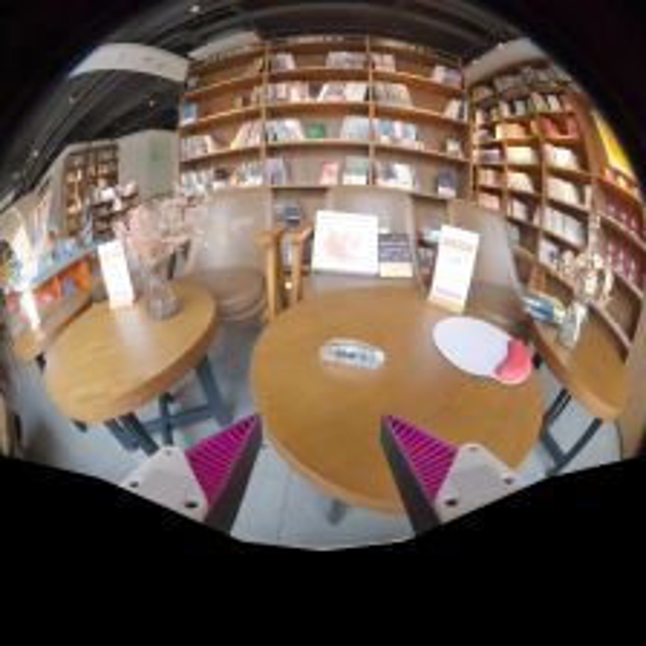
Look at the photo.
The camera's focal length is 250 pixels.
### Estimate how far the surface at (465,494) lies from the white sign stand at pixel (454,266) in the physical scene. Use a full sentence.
Going straight from the white sign stand at pixel (454,266) to the surface at (465,494) covers 25.3 in.

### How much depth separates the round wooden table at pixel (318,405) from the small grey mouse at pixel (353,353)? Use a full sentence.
From the camera, the small grey mouse at pixel (353,353) is more distant than the round wooden table at pixel (318,405) by 3.6 in.

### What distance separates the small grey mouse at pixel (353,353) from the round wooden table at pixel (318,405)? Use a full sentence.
The small grey mouse at pixel (353,353) and the round wooden table at pixel (318,405) sit about 5.1 in from each other.

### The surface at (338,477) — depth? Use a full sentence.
The surface at (338,477) sits 10.2 in from the camera.

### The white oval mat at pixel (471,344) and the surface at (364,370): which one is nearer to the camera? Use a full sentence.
In the depth comparison of the white oval mat at pixel (471,344) and the surface at (364,370), the closer one is the surface at (364,370).

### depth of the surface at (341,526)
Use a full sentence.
The distance between the camera and the surface at (341,526) comes out to 24.2 in.

